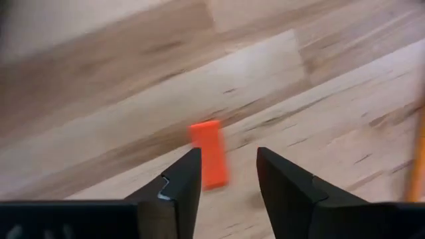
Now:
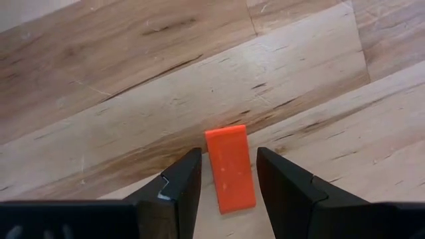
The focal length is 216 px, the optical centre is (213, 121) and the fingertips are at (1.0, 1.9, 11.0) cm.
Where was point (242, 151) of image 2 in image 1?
[218, 141]
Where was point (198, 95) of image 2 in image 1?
[184, 99]
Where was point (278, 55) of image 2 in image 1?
[243, 68]
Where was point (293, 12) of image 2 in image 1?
[252, 37]
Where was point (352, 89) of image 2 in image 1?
[299, 92]
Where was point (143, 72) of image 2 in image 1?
[141, 82]
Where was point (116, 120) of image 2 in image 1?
[122, 118]
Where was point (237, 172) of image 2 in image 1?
[214, 157]
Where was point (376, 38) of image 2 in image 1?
[313, 56]
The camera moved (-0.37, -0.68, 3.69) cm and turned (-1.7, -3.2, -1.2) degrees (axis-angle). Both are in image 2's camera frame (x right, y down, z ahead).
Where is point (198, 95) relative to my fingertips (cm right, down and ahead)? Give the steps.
Match in image 1: (184, 99)
Lens distortion: small
Corrected for the turn = (184, 99) rotated by (1.7, 3.2, 1.2) degrees = (197, 92)
Parallax in y = 92 - 95 = -3 px, too small to triangulate
Depth ≈ 11.1 cm
Right of the camera = (x - centre x) * depth / focal length = (198 - 213) * 11.1 / 216 = -0.8 cm
Down from the camera = (y - centre y) * depth / focal length = (95 - 121) * 11.1 / 216 = -1.3 cm
Offset = (right, down, depth) - fingertips = (-0.8, -1.3, 11.1) - (1.0, 1.9, 11.0) = (-1.8, -3.2, 0.1) cm
Is that point where the fingertips would close? no
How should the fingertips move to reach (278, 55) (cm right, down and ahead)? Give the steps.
Match in image 1: (243, 68)
Lens distortion: small
Corrected for the turn = (243, 68) rotated by (1.7, 3.2, 1.2) degrees = (257, 61)
Parallax in x = 257 - 278 = -21 px
Pixels from centre = 257 - 213 = 44 px
Depth = (focal length * move right - pixels from centre * move ahead) / parallax = (216 * (-0.37) - 44 * 3.69) / (-21) = (-79.92 - 162.36) / (-21) = -242.28 / (-21) = 11.5 cm
Right of the camera = (x - centre x) * depth / focal length = (278 - 213) * 11.5 / 216 = 3.5 cm
Down from the camera = (y - centre y) * depth / focal length = (55 - 121) * 11.5 / 216 = -3.5 cm
Offset = (right, down, depth) - fingertips = (3.5, -3.5, 11.5) - (1.0, 1.9, 11.0) = (2.5, -5.4, 0.5) cm
Is that point where the fingertips would close? no
